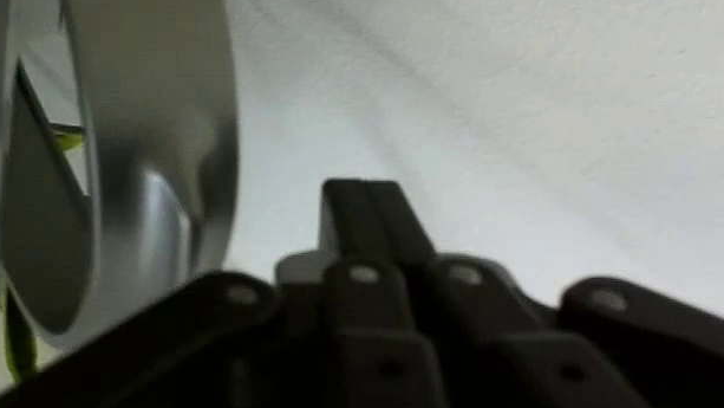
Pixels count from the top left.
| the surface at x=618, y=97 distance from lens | 547 millimetres |
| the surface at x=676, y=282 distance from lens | 564 millimetres |
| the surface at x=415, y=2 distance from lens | 619 millimetres |
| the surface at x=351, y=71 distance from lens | 675 millimetres |
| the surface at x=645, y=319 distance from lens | 125 millimetres |
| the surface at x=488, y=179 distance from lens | 626 millimetres |
